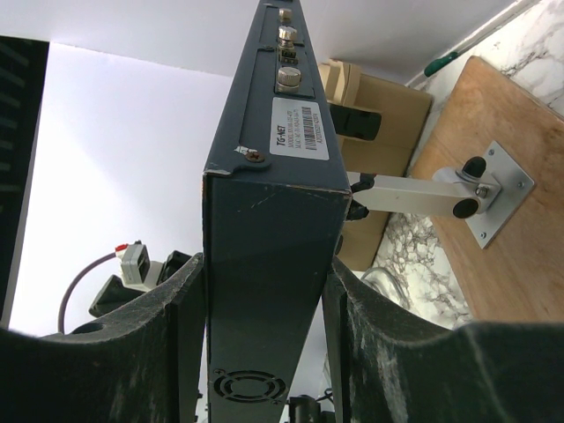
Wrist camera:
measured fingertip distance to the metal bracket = 37.0 centimeters
